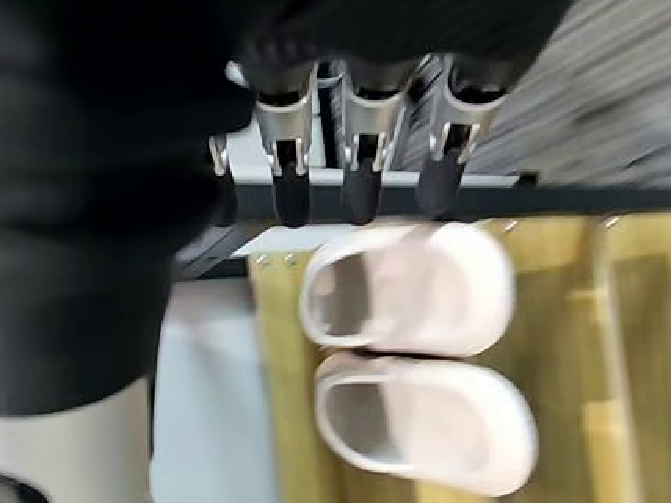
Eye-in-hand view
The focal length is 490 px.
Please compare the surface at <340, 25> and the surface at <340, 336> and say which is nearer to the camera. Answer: the surface at <340, 25>
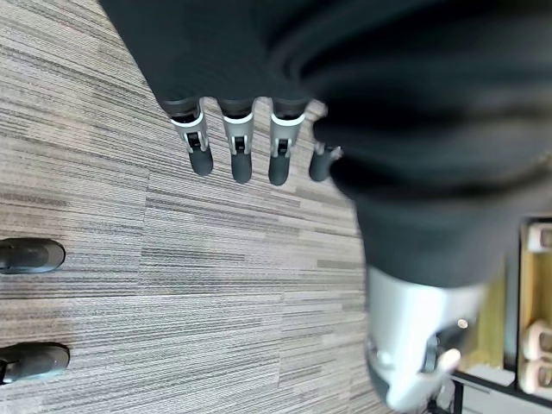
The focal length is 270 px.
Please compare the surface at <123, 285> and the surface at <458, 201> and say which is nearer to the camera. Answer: the surface at <458, 201>
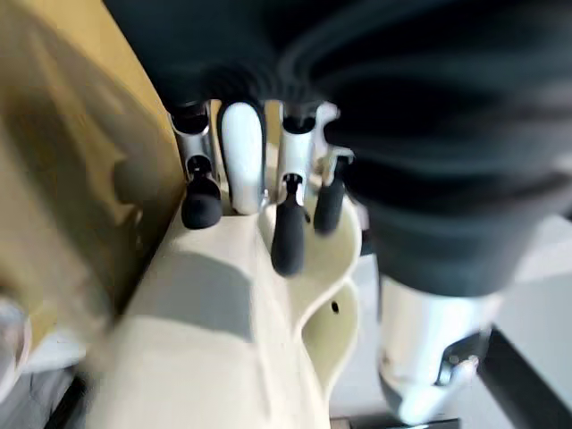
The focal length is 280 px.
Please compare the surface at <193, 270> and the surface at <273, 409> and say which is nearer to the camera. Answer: the surface at <273, 409>
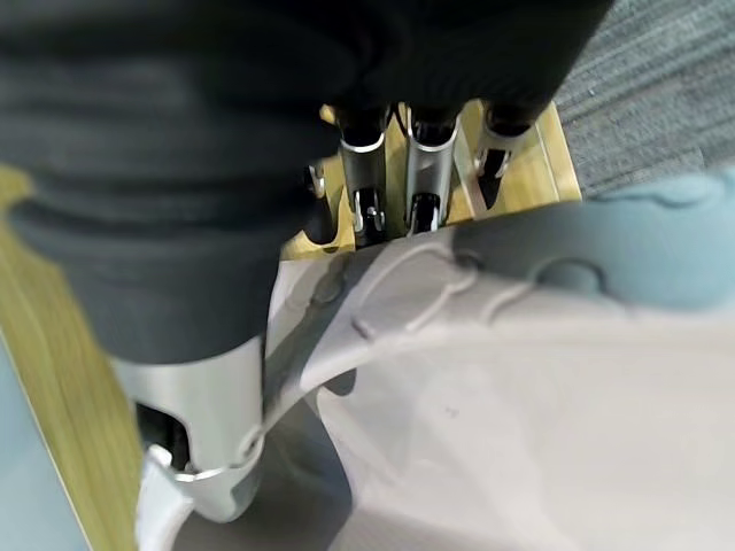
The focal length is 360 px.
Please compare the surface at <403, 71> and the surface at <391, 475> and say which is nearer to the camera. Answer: the surface at <403, 71>
